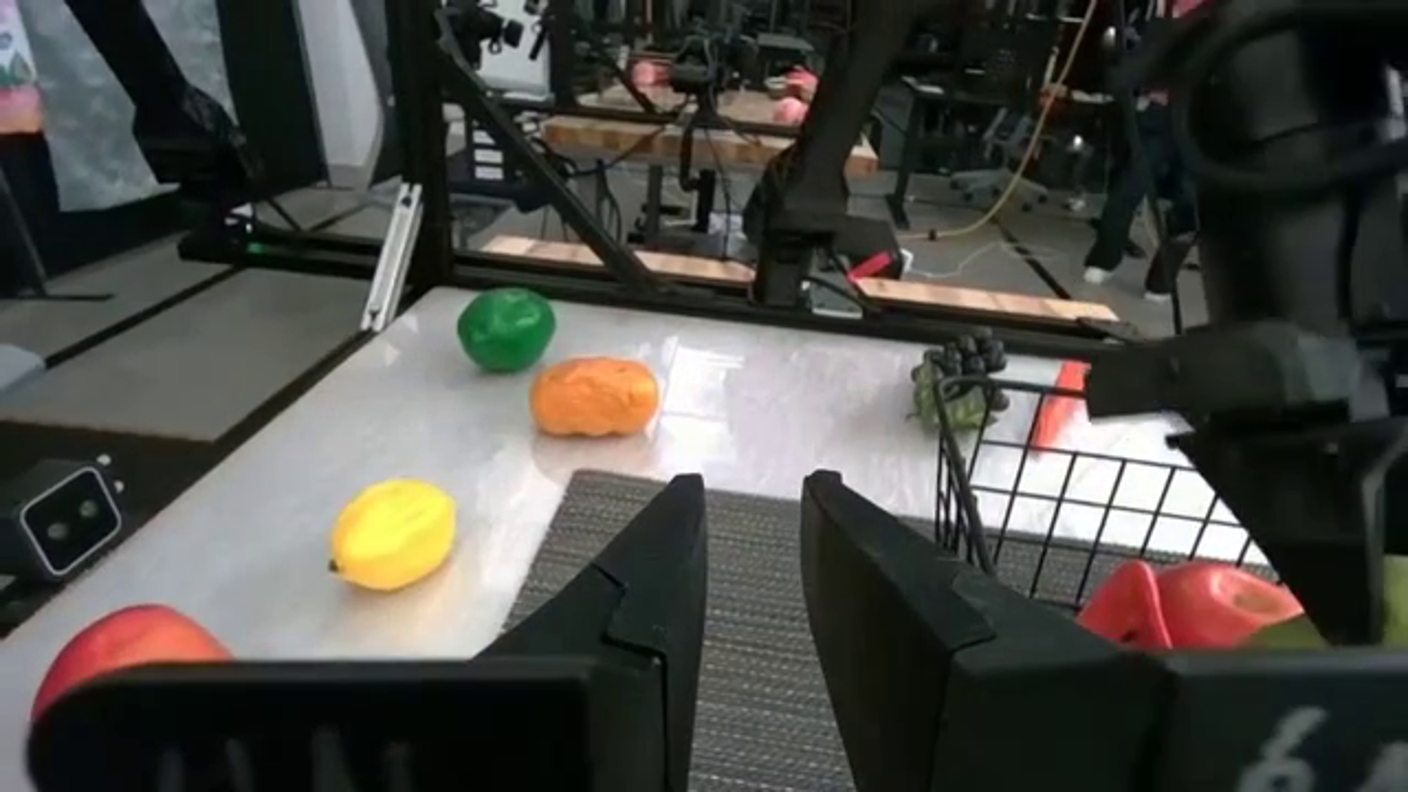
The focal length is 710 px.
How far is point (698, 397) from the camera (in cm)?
59.0
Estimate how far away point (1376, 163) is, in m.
0.203
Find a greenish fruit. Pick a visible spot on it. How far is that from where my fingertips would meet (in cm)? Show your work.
Where the fingertips would meet: pixel (763, 509), depth ≈ 10.9 cm
Greenish fruit: pixel (507, 328), depth ≈ 57.0 cm
Forward = object depth − fingertip depth = 57.0 − 10.9 = 46.1 cm
Right of the fingertips ≈ -16.1 cm
Down from the fingertips ≈ -6.7 cm
Total distance = √(forward² + right² + down²) = √(46.1² + (-16.1)² + (-6.7)²) = 49.3 cm
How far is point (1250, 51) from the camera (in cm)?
21.7
